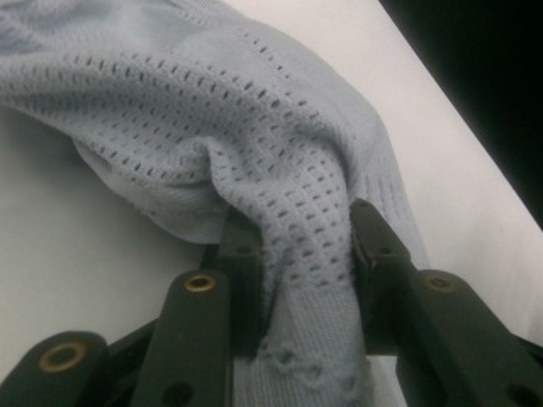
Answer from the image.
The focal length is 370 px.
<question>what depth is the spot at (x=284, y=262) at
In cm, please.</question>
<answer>about 8.7 cm</answer>
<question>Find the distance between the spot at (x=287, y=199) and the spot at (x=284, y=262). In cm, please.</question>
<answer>about 1.5 cm</answer>
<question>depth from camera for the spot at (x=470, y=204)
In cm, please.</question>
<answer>about 32.3 cm</answer>
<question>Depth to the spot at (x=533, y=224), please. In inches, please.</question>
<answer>about 15.5 in</answer>
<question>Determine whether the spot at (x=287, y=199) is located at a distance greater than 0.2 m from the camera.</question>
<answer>no</answer>
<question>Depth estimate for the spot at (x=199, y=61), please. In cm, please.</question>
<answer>about 8.9 cm</answer>
